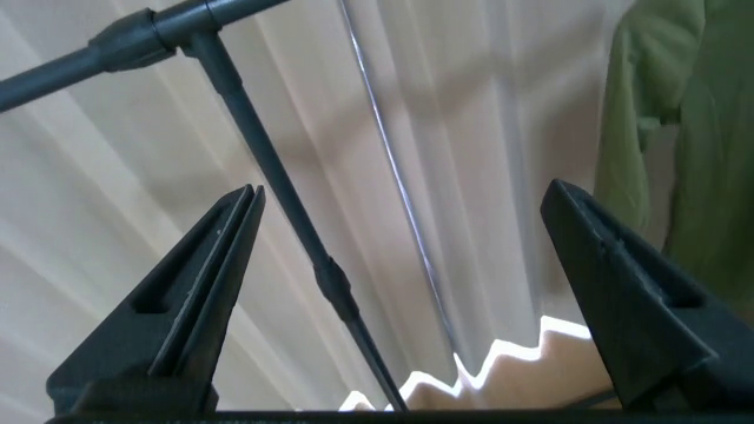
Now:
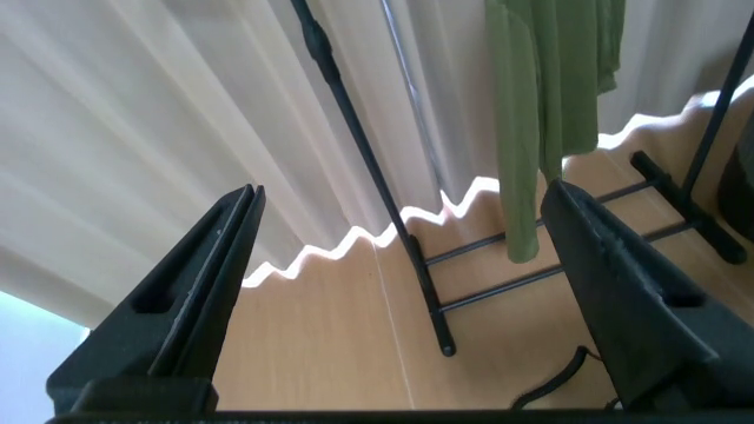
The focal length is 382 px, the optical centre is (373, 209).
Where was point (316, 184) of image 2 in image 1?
[313, 354]
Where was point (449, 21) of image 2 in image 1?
[473, 202]
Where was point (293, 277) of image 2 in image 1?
out of view
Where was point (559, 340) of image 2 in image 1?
out of view
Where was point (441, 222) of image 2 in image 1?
[456, 392]
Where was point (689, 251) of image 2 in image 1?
out of view
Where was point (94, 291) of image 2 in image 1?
out of view
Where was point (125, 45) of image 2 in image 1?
[102, 229]
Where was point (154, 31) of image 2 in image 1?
[138, 216]
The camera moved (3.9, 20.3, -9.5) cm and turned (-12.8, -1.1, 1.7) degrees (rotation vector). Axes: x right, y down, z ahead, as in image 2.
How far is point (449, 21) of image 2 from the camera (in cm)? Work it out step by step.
Same point in image 1: (473, 202)
Lens distortion: small
With the camera's turn undone = (473, 202) rotated by (12.8, 1.1, -1.7) degrees = (483, 111)
Parallax in y = 111 - 21 = 90 px
Pixels from centre = 111 - 209 = -98 px
Depth = (focal length · move down - pixels from centre · move ahead) / parallax = (382 · 20.3 - (-98) · (-9.5)) / 90 = (7754.6 - 931) / 90 = 6823.6 / 90 = 75.8 cm
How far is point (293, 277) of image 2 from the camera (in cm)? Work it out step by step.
Same point in image 1: out of view, so can't triangulate
Estimated depth ≈ 123.6 cm
